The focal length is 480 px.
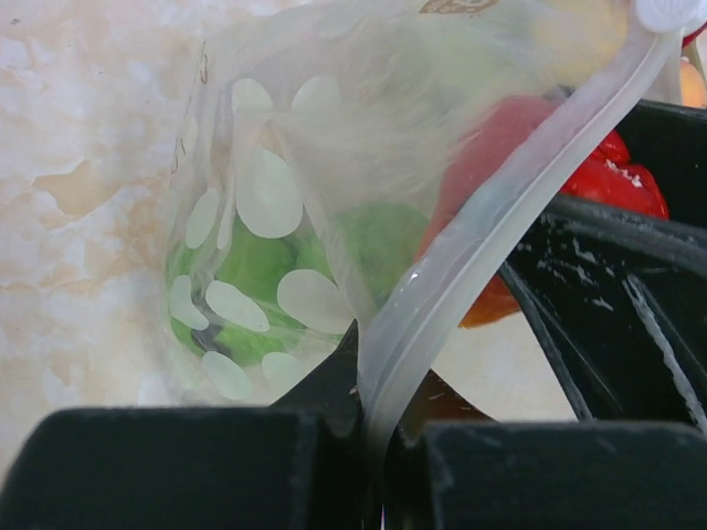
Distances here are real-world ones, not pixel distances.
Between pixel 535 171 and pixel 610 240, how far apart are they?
2.2cm

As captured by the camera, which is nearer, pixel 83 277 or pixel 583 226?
pixel 583 226

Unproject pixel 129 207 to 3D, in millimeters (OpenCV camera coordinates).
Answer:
(-131, -34, 286)

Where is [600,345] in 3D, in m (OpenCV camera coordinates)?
(0.057, 0.019, 0.108)

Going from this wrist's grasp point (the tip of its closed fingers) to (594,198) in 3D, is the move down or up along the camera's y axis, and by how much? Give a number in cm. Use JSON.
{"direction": "up", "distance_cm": 3.5}

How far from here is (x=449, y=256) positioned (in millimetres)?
86

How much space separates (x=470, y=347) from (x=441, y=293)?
0.963 feet

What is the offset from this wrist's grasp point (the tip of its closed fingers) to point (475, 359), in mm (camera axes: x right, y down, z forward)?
(86, 53, 212)

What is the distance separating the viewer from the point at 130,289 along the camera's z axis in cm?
28.4

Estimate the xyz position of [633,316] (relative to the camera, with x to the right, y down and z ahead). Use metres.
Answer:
(0.060, 0.011, 0.099)

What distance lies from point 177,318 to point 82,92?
142mm

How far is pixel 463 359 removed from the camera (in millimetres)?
358

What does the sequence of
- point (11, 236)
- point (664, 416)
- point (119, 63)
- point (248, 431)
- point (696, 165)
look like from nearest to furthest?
point (248, 431) → point (664, 416) → point (696, 165) → point (11, 236) → point (119, 63)

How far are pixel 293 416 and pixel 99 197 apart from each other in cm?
28.8

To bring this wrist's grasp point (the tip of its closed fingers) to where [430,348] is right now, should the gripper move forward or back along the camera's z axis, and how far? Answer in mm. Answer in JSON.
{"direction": "back", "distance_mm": 68}

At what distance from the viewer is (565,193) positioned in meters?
0.099

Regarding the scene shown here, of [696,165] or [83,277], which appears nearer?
[696,165]

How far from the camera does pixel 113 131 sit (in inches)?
11.21

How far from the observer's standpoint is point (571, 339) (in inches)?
4.40

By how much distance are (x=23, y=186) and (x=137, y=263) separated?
0.071 meters

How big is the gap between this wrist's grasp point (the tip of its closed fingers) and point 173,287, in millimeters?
166

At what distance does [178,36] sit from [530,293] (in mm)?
282

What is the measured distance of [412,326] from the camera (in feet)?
0.269

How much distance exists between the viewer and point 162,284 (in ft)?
0.952

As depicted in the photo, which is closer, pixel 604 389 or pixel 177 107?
pixel 604 389

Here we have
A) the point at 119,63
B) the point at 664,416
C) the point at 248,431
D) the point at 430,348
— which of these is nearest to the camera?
the point at 248,431

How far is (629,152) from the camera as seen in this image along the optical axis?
13.7 cm
